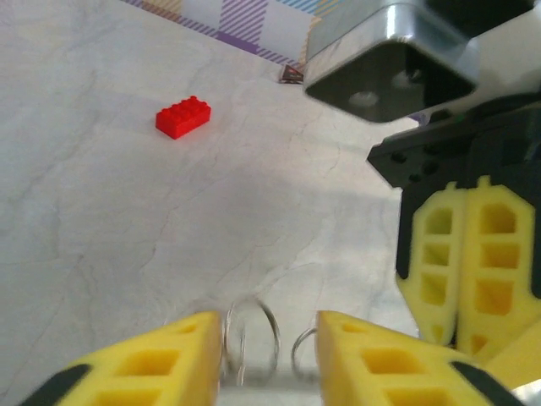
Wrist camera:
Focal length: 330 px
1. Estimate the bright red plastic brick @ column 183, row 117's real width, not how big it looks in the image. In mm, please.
35
